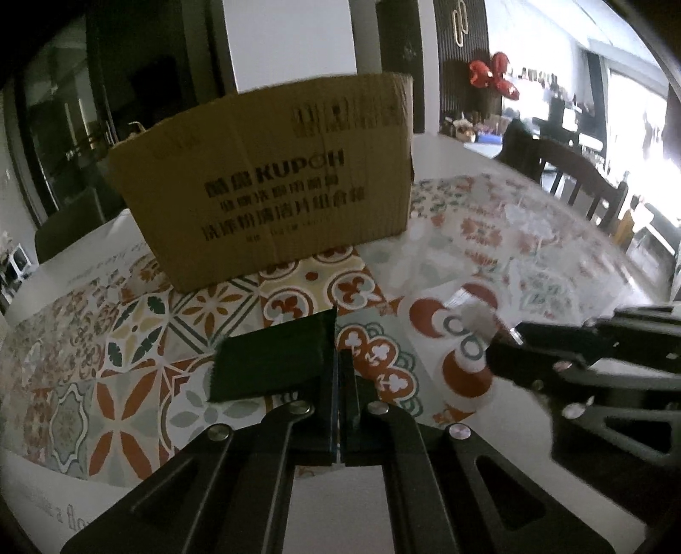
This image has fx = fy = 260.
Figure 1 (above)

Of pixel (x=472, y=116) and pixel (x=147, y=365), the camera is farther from pixel (x=472, y=116).
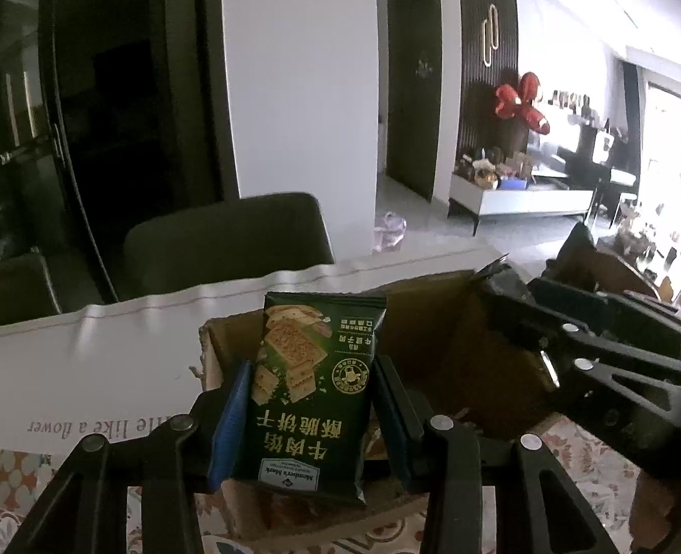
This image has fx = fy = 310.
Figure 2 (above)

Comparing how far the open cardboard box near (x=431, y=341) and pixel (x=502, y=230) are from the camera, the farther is pixel (x=502, y=230).
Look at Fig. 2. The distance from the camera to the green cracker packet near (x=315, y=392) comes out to 10 centimetres.
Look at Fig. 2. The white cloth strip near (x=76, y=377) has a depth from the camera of 30 centimetres.
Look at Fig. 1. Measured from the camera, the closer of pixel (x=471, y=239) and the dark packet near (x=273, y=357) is the dark packet near (x=273, y=357).
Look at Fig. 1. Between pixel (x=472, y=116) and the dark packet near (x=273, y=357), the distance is 274 centimetres.
